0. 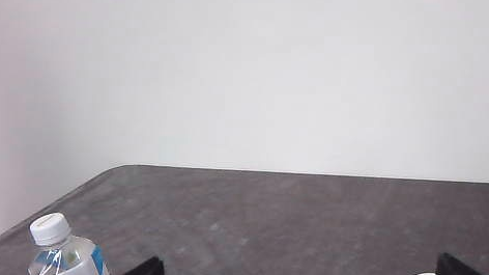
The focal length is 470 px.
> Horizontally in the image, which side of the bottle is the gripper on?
right
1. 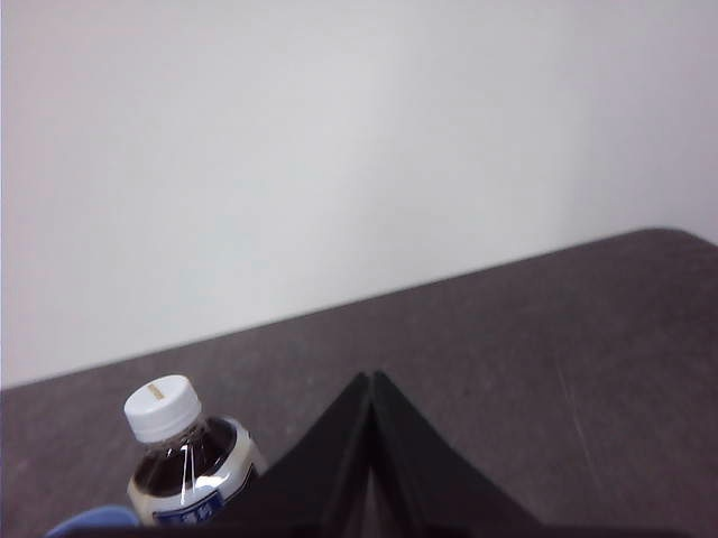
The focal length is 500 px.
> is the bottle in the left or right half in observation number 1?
left
